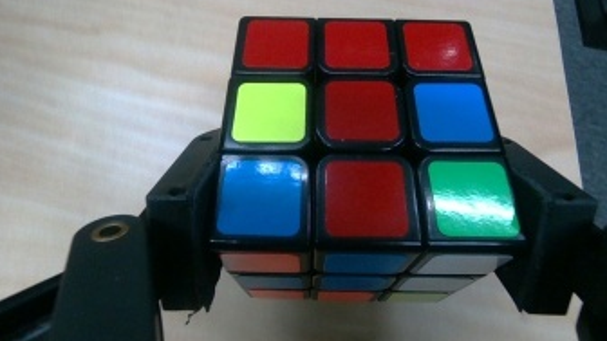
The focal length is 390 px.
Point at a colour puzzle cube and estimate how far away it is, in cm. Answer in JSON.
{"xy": [365, 206], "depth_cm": 6.7}
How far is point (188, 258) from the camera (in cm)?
6.7
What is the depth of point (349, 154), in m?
0.073
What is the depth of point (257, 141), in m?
0.074
